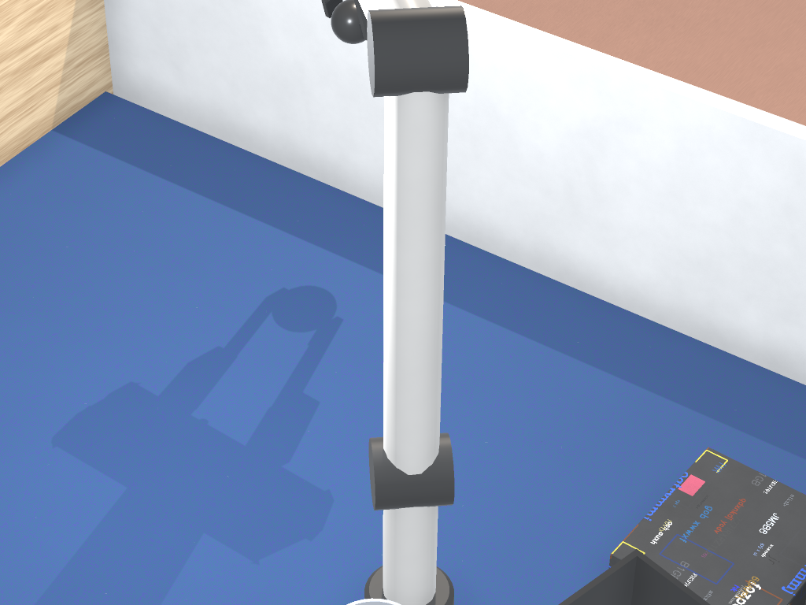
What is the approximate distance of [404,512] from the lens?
158.1cm

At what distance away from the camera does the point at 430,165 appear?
1.37 m

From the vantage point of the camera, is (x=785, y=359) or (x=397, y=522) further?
(x=785, y=359)

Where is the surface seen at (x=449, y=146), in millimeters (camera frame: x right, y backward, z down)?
(47, -2045, -157)

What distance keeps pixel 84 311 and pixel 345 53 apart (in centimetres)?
37.2

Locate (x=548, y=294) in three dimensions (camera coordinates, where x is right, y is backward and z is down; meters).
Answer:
(0.145, -2.015, -0.008)

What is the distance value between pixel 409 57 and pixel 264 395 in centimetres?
65.6

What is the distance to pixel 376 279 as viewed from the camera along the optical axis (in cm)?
203.0

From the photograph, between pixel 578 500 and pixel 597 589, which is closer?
pixel 597 589

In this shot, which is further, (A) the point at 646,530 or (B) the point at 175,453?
(B) the point at 175,453

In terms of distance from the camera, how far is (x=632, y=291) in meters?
2.01

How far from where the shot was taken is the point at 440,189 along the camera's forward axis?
138.9cm

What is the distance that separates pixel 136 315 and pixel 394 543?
0.49 m

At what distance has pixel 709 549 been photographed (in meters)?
1.70

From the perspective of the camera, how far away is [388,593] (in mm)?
1654

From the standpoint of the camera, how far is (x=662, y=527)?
1.71 metres

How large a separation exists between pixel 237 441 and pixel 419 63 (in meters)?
0.63

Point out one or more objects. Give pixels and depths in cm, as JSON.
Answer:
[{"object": "ball", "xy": [346, 23], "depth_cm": 191.8}]
